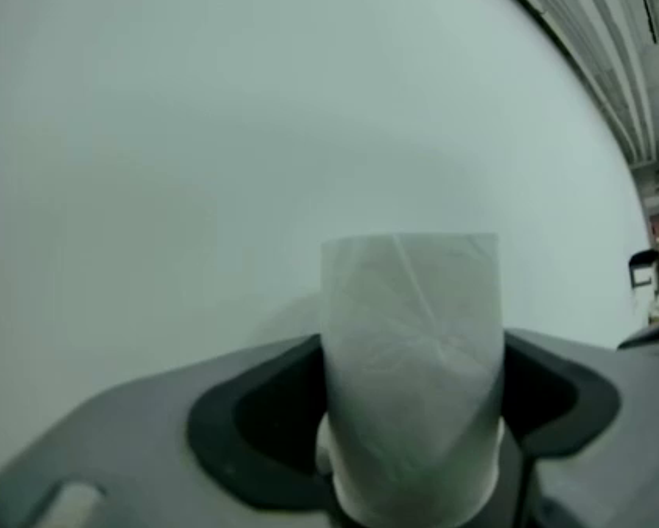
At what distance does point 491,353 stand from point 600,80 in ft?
8.800

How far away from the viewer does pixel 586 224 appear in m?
0.333

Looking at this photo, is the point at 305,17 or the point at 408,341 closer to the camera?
the point at 408,341

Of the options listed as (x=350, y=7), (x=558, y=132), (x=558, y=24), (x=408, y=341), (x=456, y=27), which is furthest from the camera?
(x=558, y=24)

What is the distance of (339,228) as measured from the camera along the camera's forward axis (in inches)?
6.26

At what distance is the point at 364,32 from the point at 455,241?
0.265 m

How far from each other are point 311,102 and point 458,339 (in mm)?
182

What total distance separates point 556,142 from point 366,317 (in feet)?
2.014

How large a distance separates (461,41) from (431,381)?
48.2 centimetres

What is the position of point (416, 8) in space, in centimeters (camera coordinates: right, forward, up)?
(10.4, 21.6, 39.0)

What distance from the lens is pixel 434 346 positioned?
71 mm

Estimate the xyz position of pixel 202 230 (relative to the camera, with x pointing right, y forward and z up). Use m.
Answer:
(-0.073, 0.133, 0.017)

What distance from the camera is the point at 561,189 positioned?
30.1cm

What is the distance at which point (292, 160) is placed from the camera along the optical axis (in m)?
0.151

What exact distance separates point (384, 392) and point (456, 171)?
0.217m

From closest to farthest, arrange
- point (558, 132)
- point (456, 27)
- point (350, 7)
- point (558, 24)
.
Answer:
point (350, 7) → point (456, 27) → point (558, 132) → point (558, 24)

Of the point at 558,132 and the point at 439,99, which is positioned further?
the point at 558,132

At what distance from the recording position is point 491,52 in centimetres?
27.6

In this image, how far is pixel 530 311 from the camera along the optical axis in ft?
0.757

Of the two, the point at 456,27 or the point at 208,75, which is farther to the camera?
the point at 456,27

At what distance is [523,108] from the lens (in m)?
0.286

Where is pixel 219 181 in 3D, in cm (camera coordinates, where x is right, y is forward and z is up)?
(-6.8, 13.7, 4.6)

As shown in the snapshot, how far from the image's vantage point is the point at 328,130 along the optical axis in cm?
16.1
